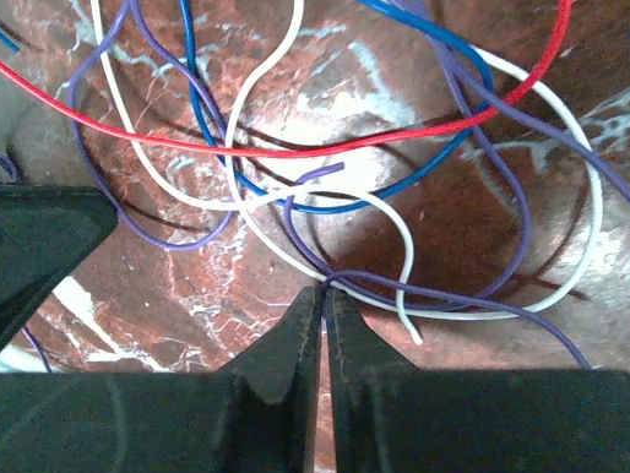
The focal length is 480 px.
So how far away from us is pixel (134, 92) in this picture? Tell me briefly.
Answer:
Around 0.142m.
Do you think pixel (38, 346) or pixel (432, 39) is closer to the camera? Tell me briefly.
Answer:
Looks like pixel (432, 39).
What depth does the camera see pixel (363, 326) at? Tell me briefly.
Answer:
About 0.107m.
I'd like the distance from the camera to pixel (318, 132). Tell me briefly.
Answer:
0.125m from the camera.
